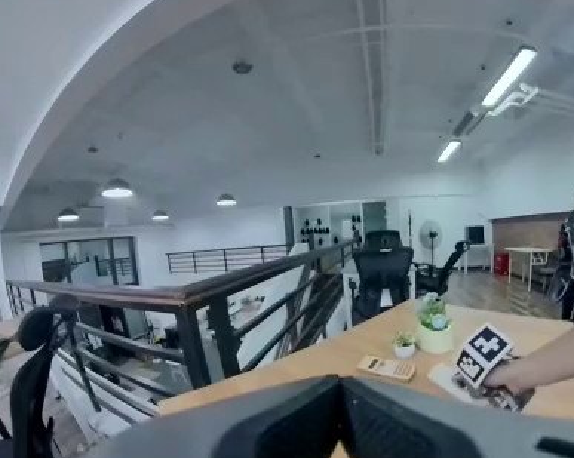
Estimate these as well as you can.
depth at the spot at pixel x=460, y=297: 2.796 metres.
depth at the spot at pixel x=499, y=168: 3.723 metres.
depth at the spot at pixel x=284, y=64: 2.822 metres.
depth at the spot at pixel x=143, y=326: 7.025 metres.
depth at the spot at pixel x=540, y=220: 2.508 metres.
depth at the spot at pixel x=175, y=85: 3.068 metres.
